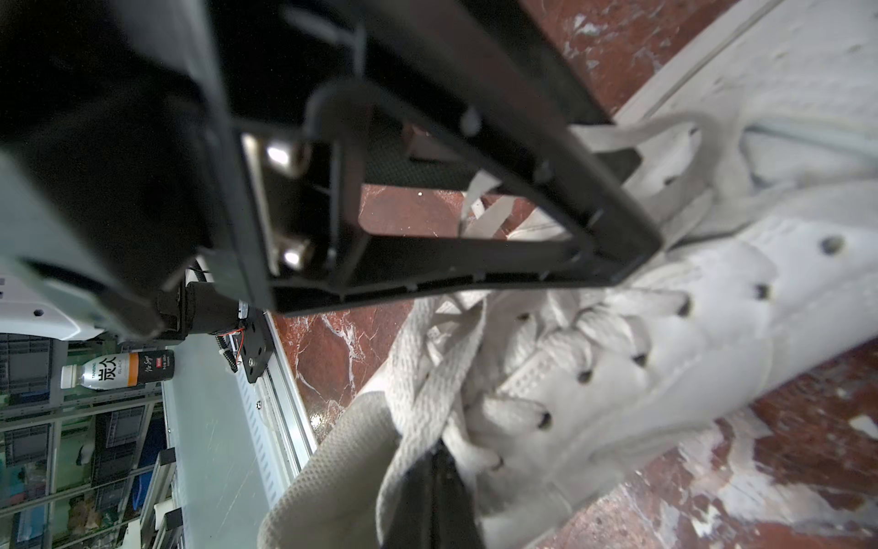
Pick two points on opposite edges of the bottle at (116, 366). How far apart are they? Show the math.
Physical span ~ 6.4 cm
Endpoints: (115, 354), (119, 387)
Apparent span = sqrt((119 - 115)**2 + (387 - 354)**2) = 33 px
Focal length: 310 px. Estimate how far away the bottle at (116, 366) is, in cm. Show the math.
Depth = focal length * physical span / apparent span = 310 * 6.4 / 33 = 60.1 cm
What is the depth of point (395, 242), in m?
0.071
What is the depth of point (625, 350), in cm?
6.7
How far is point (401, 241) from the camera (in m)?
0.071
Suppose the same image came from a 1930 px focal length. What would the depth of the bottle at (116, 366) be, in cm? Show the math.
Depth = focal length * physical span / apparent span = 1930 * 6.4 / 33 = 374.3 cm
